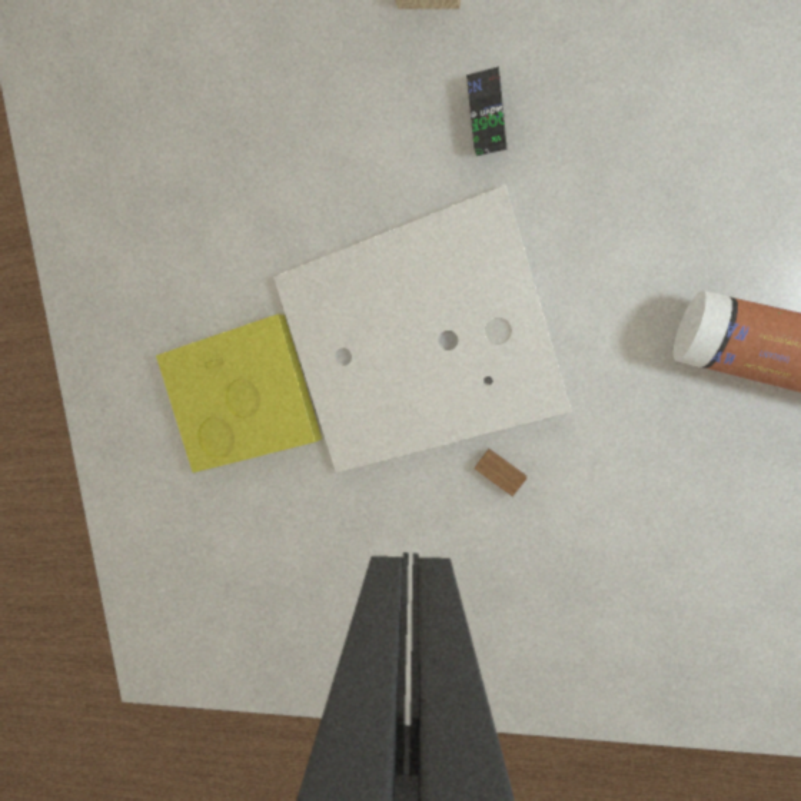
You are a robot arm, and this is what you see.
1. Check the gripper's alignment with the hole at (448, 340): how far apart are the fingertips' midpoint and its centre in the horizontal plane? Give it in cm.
5.8 centimetres
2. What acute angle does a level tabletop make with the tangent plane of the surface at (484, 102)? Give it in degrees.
0°
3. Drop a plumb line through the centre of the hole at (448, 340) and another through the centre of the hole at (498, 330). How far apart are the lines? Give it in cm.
3.9 centimetres
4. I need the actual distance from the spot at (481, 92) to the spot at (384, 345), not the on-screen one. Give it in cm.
19.3 centimetres
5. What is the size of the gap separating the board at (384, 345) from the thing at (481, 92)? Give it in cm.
2.7 centimetres
